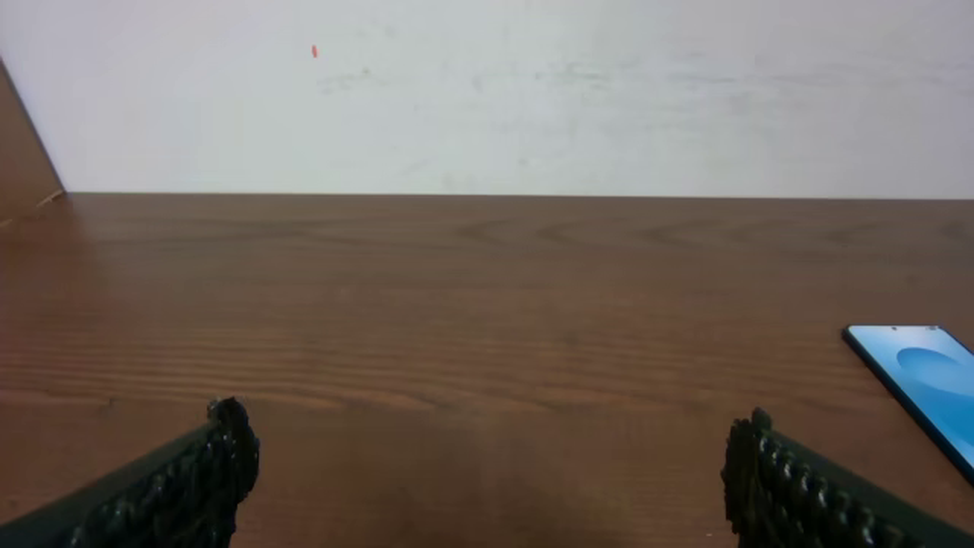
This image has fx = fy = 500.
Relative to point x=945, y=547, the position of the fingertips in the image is higher.
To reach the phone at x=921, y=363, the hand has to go right.
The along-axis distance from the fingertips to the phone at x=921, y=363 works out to 0.213 m.
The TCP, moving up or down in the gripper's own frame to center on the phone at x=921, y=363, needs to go 0.136 m down.
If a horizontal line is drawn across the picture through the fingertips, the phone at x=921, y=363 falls above it.
